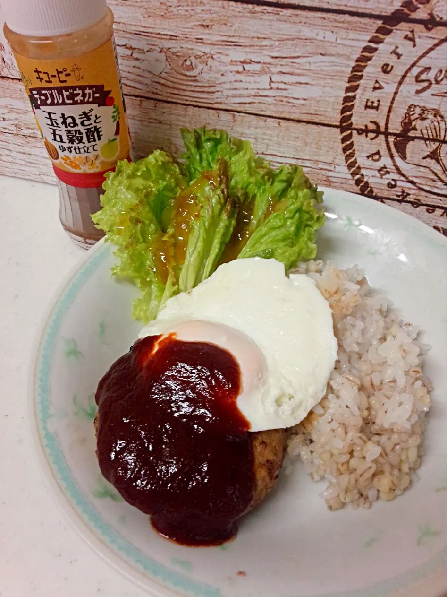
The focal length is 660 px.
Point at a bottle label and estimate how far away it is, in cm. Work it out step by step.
Pixel: (80, 112)
Edge pixels: (65, 58), (97, 186)
Size in the image = √((97 - 65)² + (186 - 58)²) = 132 px
Actual size ≈ 6.5 cm
Distance from the camera = focal length · actual size / size in the image = 660 · 6.5 / 132 = 32.5 cm
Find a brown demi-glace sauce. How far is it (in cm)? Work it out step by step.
Pixel: (178, 438)
Edge pixels: (149, 336), (208, 544)
Size in the image = √((208 - 149)² + (544 - 336)²) = 216 px
Actual size ≈ 9.2 cm
Distance from the camera = focal length · actual size / size in the image = 660 · 9.2 / 216 = 28.1 cm
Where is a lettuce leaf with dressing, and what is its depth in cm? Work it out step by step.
Pixel: (203, 215)
Edge pixels: (106, 234), (317, 192)
Size in the image = √((317 - 106)² + (234 - 192)²) = 215 px
Actual size ≈ 11.3 cm
Distance from the camera = focal length · actual size / size in the image = 660 · 11.3 / 215 = 34.7 cm
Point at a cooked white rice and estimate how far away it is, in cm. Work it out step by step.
Pixel: (365, 397)
Edge pixels: (363, 272), (365, 506)
Size in the image = √((365 - 363)² + (506 - 272)²) = 234 px
Actual size ≈ 10.9 cm
Distance from the camera = focal length · actual size / size in the image = 660 · 10.9 / 234 = 30.7 cm
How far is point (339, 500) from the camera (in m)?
0.296
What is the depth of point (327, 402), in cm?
30.6
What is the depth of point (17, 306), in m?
0.383
